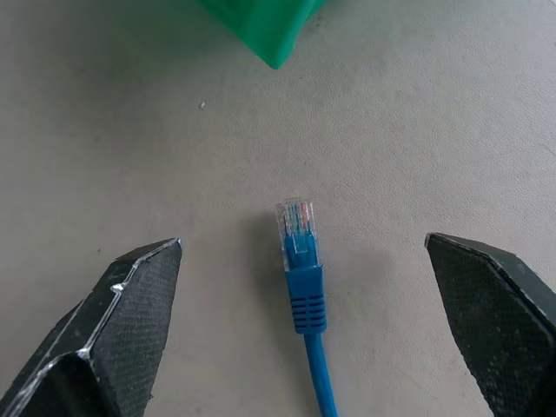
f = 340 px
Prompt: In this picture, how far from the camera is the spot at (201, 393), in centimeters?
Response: 11.4

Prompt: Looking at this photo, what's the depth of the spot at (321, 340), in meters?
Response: 0.114

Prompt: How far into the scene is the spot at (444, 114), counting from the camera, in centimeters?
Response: 12.2

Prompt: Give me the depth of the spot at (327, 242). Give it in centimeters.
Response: 11.8

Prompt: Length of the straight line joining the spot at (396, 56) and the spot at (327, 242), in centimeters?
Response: 7.2

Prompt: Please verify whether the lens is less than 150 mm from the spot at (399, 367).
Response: yes

